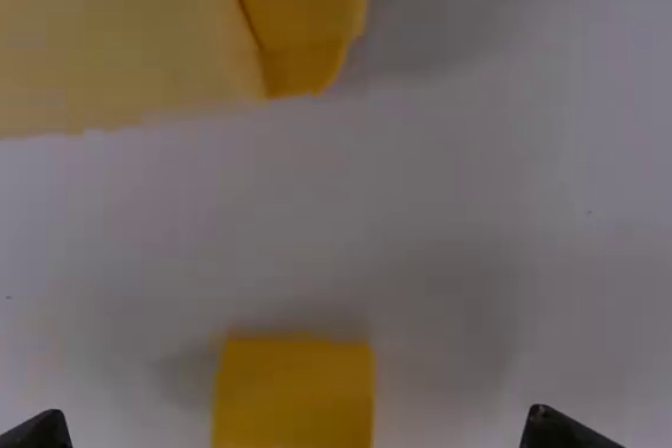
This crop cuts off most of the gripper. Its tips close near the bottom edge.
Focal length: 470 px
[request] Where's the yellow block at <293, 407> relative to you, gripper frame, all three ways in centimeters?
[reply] Left by 0.1 cm, up by 1.3 cm, back by 0.6 cm.
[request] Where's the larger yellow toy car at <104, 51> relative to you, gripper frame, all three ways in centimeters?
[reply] Left by 1.8 cm, up by 7.2 cm, back by 2.4 cm.
